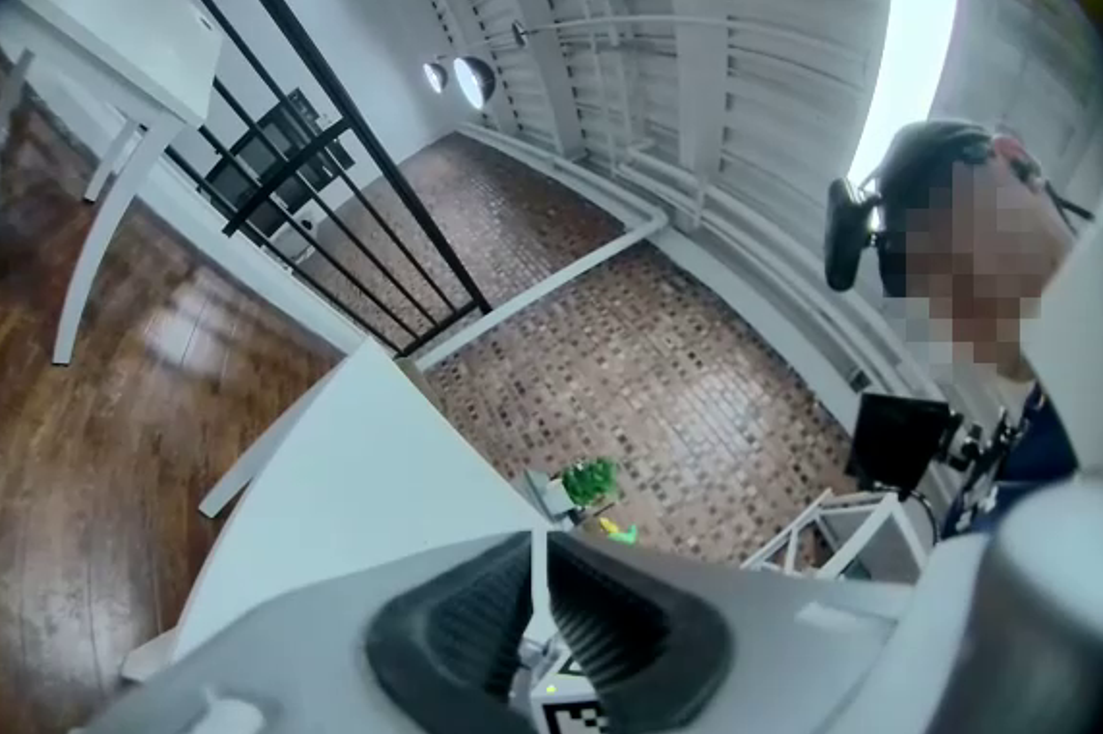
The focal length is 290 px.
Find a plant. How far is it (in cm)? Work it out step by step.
Pixel: (590, 478)
Opposite edges: (568, 491), (616, 467)
Apparent size = √((616 - 568)² + (491 - 467)²) = 54 px
Actual size ≈ 18.5 cm
Distance = focal length × actual size / apparent size = 290 × 18.5 / 54 = 99.4 cm
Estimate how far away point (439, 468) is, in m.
0.49
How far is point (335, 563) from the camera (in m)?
0.20
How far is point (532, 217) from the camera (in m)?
2.60
